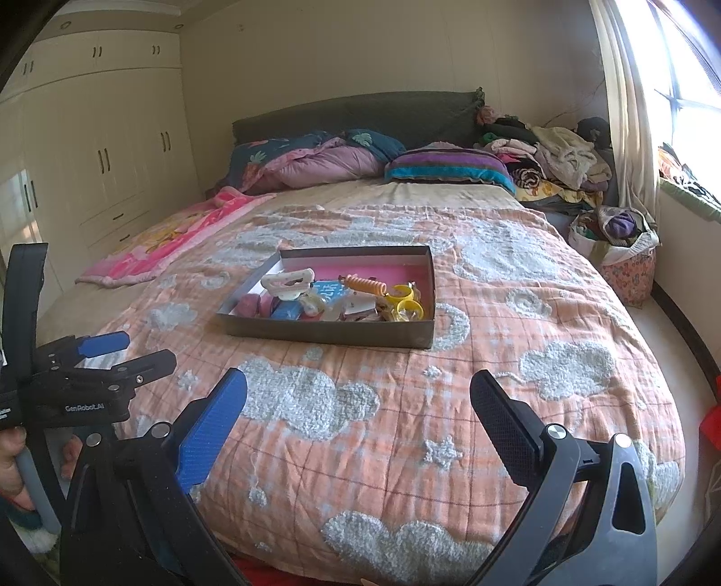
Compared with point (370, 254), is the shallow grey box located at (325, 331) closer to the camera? Yes.
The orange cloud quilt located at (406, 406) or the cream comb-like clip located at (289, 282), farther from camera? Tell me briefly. The cream comb-like clip sits farther back.
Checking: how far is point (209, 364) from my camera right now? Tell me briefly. Close to 33.2 cm.
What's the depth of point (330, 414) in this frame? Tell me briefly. The camera is 26.6 cm from point (330, 414).
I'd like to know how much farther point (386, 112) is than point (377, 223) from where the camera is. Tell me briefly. It's 106.4 cm deeper.
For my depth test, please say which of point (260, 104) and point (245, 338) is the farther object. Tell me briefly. Looks like point (260, 104).
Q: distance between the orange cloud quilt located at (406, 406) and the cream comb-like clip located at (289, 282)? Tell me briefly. roughly 22.9 cm
